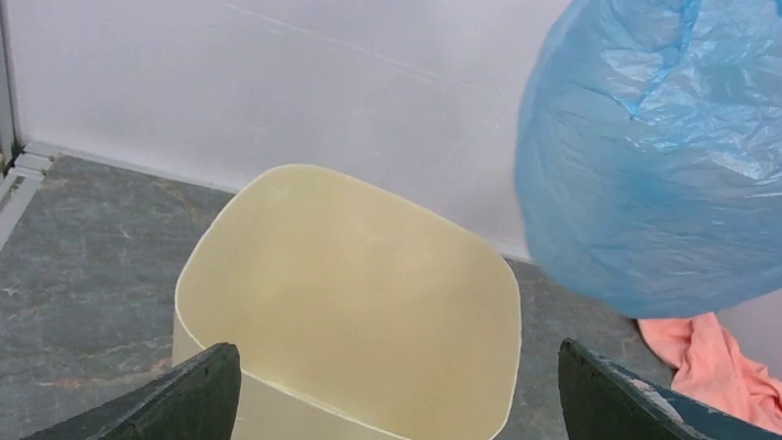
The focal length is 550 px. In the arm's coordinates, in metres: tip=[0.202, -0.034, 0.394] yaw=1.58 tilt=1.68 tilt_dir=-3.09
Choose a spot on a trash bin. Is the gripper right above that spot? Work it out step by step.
Trash bin: at (360, 296)
Spot straight below the gripper: below the picture
Gap right in the picture ~ 0.050 m
Gap up in the picture ~ 0.250 m
Picture right, in the arm's axes = (cos(yaw), sin(yaw)) = (cos(1.58), sin(1.58)) = (-0.009, 1.000)
Picture up, in the arm's axes = (-sin(yaw), cos(yaw)) = (-1.000, -0.009)
Move = gap right * picture right + gap up * picture up = 0.050 * (-0.009, 1.000) + 0.250 * (-1.000, -0.009) = (-0.250, 0.048) m
Target = tip + move = (0.202, -0.034) + (-0.250, 0.048) = (-0.048, 0.014) m
Length of the move = sqrt((-0.250)**2 + 0.048**2) = 0.255 m
Lined up (within 0.02 m)? 0.255 >= 0.02, so no
